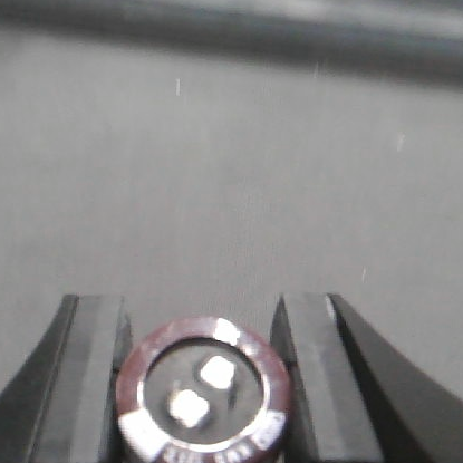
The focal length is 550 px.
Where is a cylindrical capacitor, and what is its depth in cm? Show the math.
Location: (204, 386)
Edge pixels: (116, 393), (289, 393)
Apparent size = 289 - 116 = 173 px
Actual size ≈ 2.7 cm
Depth = focal length * actual size / apparent size = 550 * 2.7 / 173 = 8.6 cm
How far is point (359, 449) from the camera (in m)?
0.075
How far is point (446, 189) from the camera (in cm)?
63.9
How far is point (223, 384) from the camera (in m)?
0.090
